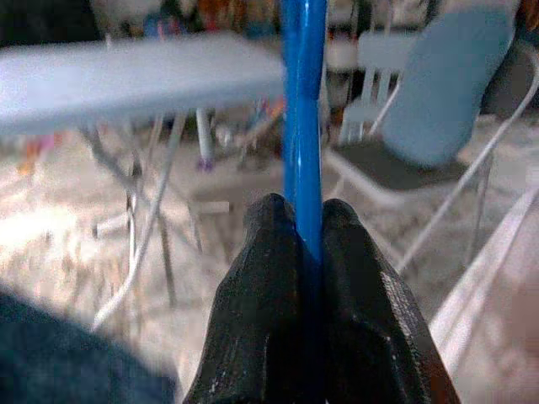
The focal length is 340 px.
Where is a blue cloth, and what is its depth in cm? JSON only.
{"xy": [456, 58], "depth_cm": 86.4}
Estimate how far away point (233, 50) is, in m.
0.90
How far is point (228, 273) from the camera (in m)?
0.07
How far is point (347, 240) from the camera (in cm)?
7.3
